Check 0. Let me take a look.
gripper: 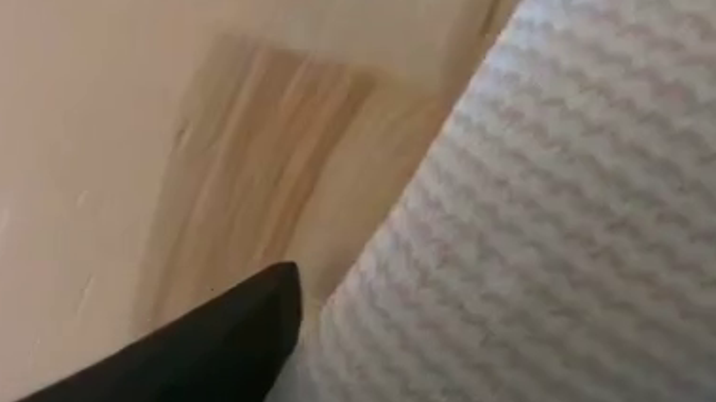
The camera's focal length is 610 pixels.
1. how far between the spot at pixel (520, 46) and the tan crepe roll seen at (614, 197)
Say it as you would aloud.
Twenty-two millimetres.
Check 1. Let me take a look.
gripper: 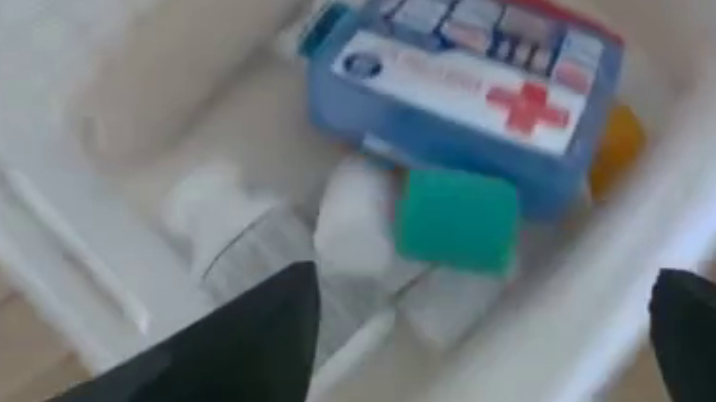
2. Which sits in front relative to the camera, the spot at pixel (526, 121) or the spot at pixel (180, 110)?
The spot at pixel (526, 121).
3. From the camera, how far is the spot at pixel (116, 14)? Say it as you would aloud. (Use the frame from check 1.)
Three hundred twenty-seven millimetres.
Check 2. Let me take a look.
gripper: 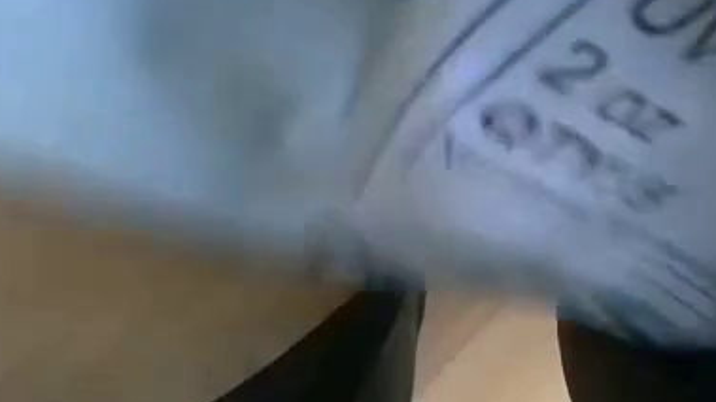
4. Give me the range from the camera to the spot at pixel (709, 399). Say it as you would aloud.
Fifty-eight millimetres.
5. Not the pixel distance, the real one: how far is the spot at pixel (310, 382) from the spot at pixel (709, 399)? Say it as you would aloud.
Forty-one millimetres.
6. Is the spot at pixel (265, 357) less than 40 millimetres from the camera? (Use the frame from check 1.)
No.
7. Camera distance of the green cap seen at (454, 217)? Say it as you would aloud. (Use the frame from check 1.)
Three hundred two millimetres.
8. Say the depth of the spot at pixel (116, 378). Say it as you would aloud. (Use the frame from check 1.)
Sixty-nine millimetres.
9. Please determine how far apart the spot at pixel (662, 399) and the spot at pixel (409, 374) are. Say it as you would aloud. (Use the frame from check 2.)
Thirty-nine millimetres.
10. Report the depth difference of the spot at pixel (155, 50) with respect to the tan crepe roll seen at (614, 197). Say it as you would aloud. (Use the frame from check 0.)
Fifty-nine millimetres.
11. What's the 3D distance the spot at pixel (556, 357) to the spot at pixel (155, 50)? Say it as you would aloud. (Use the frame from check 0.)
Ninety-six millimetres.
